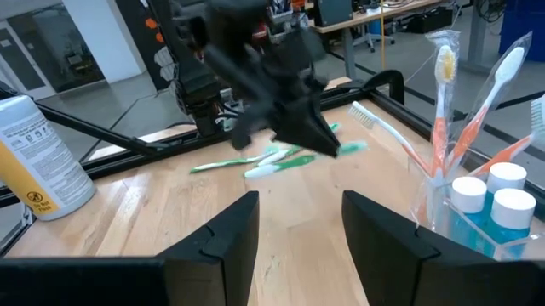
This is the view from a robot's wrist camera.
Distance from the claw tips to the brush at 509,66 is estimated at 27.6 cm.
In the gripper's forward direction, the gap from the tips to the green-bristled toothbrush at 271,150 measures 40.3 cm.
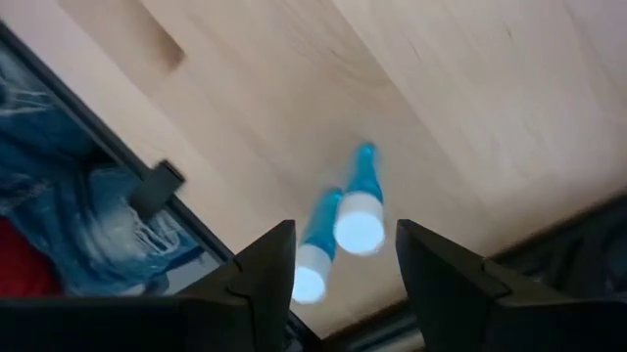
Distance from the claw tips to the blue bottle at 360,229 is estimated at 3.8 cm.
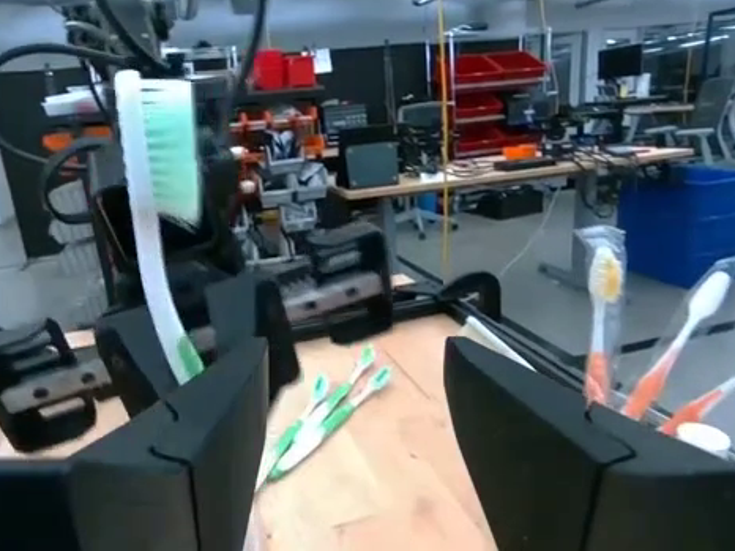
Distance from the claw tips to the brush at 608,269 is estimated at 25.9 cm.
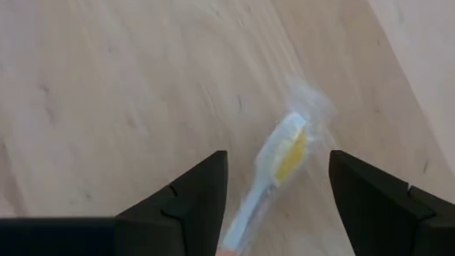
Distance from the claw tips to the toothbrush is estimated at 2.0 cm.
